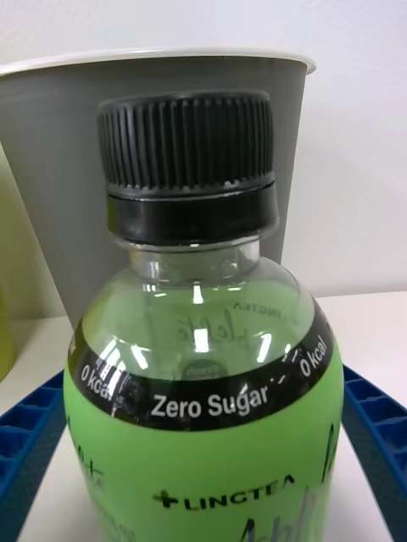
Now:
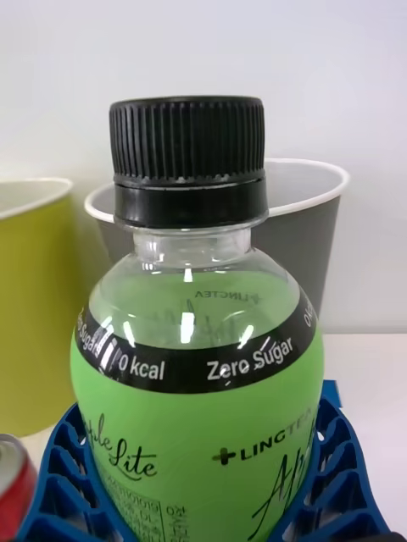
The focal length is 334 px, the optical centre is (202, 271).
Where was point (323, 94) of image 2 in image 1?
[274, 12]
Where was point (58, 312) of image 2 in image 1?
out of view
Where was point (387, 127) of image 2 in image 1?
[341, 54]
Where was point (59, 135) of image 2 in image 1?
out of view
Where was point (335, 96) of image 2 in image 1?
[286, 14]
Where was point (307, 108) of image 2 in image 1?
[257, 30]
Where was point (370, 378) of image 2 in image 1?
[343, 337]
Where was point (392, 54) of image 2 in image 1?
out of view
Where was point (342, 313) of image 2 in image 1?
[304, 276]
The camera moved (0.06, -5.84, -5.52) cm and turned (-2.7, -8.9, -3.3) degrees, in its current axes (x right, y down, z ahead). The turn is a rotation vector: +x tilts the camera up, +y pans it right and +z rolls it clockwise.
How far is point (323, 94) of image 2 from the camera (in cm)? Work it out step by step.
Match in image 1: (274, 12)
Lens distortion: too large to triangulate
Depth by eye ≈ 30.3 cm
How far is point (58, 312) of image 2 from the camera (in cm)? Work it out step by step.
Match in image 1: out of view, so can't triangulate
Depth by eye ≈ 32.5 cm
